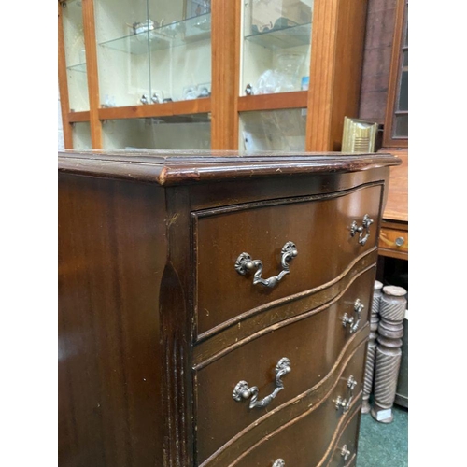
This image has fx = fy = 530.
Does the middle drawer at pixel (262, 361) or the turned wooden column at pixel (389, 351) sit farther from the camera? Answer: My answer is the turned wooden column.
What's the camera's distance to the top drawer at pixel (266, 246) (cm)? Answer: That's 81.3 cm.
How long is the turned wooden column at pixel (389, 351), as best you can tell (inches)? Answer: Looks like 15.3 in.
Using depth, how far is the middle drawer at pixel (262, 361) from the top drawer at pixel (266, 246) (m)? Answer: 0.192 m
